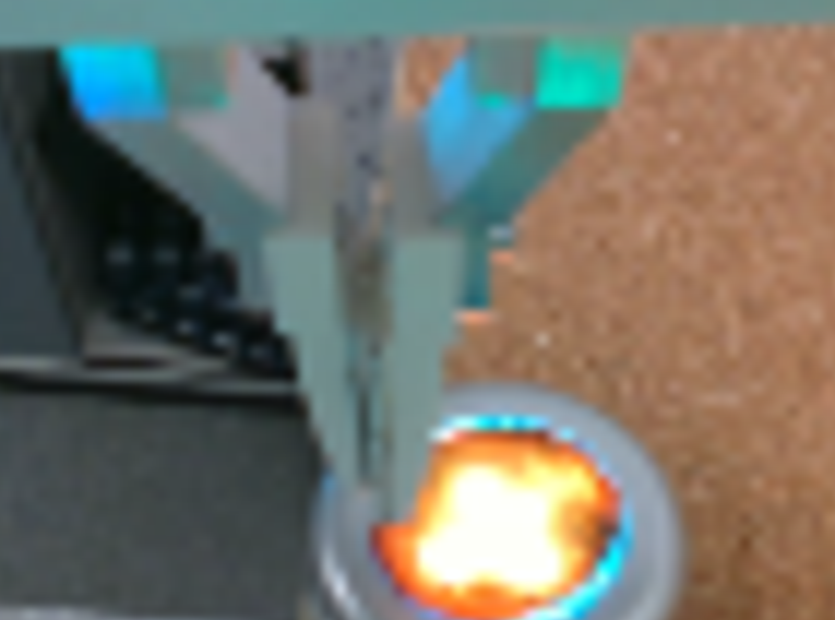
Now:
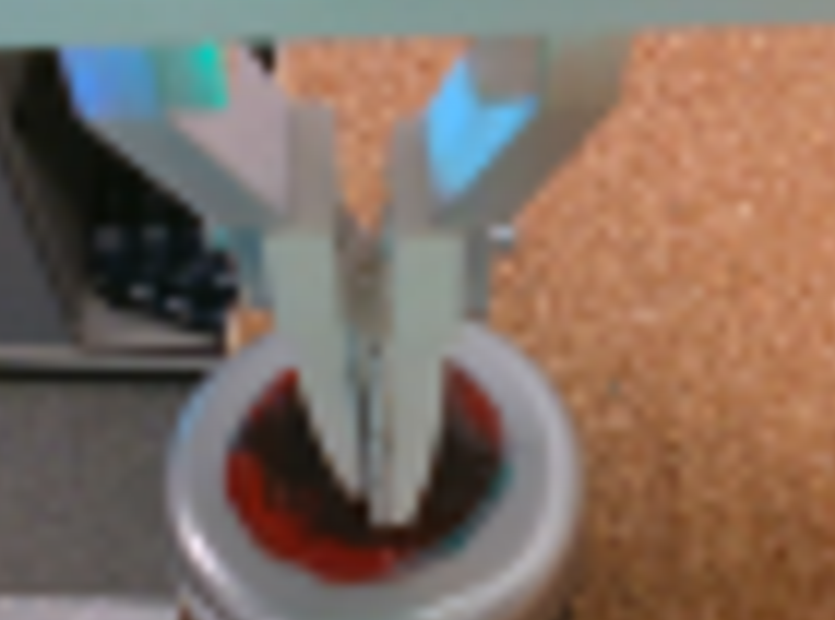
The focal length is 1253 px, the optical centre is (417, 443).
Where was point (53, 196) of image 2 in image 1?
[68, 212]
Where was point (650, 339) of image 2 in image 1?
[726, 418]
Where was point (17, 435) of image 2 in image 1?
[16, 445]
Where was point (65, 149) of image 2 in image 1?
[82, 166]
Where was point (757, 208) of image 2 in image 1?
[824, 302]
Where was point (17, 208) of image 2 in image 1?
[33, 223]
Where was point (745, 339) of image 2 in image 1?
[813, 423]
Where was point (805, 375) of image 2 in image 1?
out of view
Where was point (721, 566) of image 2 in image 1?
out of view
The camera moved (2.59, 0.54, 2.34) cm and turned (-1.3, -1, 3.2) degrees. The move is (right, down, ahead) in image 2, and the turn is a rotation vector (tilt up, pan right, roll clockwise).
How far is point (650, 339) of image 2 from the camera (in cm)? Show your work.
Same point in image 1: (726, 418)
Lens distortion: small
Without the rotation = (726, 418) rotated by (1.3, 1, -3.2) degrees = (747, 371)
Disparity in x = 747 - 650 = 97 px
Pixels from centre = 747 - 417 = 330 px
Depth = (focal length * move right - pixels from centre * move ahead) / disparity = (1253 * 2.59 - 330 * 2.34) / 97 = (3245.27 - 772.2) / 97 = 2473.07 / 97 = 25.5 cm
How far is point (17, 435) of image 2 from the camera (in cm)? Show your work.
Same point in image 1: (16, 445)
Lens distortion: small
Without the rotation = (16, 445) rotated by (1.3, 1, -3.2) degrees = (40, 438)
Disparity in x = 40 - 17 = 23 px
Pixels from centre = 40 - 417 = -377 px
Depth = (focal length * move right - pixels from centre * move ahead) / disparity = (1253 * 2.59 - (-377) * 2.34) / 23 = (3245.27 - (-882.18)) / 23 = 4127.45 / 23 = 179.5 cm
